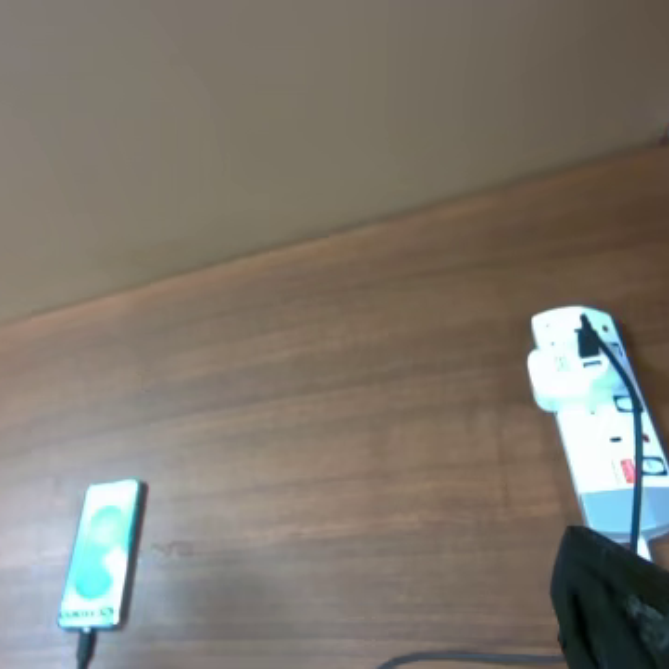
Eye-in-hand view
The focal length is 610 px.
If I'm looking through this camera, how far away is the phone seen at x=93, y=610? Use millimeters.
566
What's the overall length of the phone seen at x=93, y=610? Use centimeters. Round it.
14
